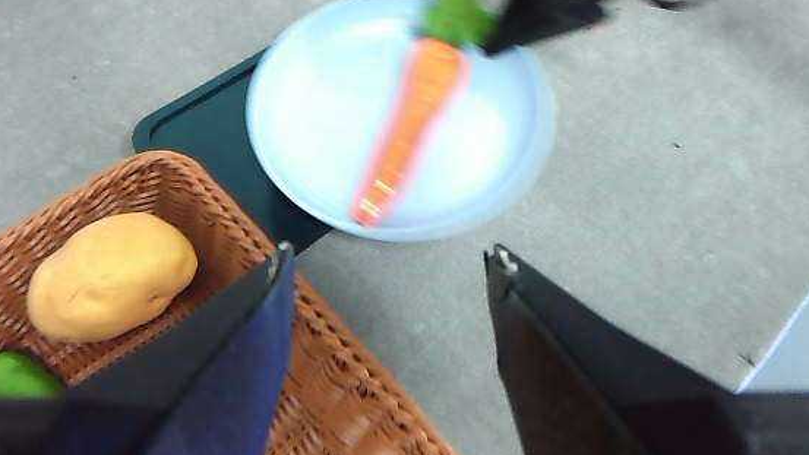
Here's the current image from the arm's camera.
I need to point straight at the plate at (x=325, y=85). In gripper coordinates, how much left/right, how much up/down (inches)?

2.0 in left / 2.6 in down.

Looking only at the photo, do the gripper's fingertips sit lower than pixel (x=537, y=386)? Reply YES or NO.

NO.

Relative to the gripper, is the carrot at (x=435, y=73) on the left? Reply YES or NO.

NO.

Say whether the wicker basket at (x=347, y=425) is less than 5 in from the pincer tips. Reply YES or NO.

NO.

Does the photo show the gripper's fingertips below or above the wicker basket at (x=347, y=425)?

Above.

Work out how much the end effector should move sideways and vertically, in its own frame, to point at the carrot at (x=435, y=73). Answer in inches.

1.2 in right / 2.1 in down.

